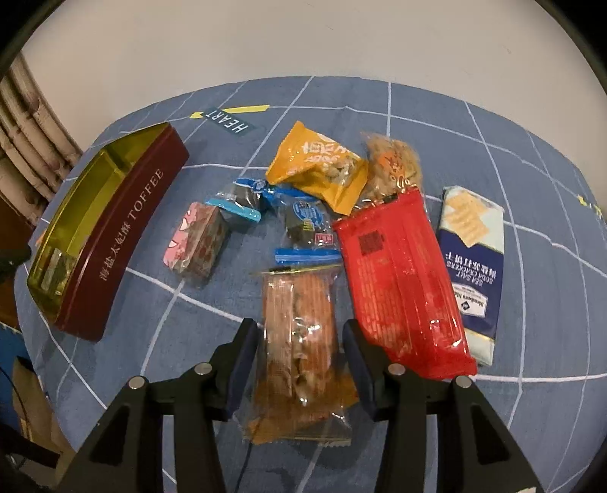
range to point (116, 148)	0.228 meters
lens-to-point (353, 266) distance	0.128 meters
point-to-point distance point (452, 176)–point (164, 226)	0.262 meters
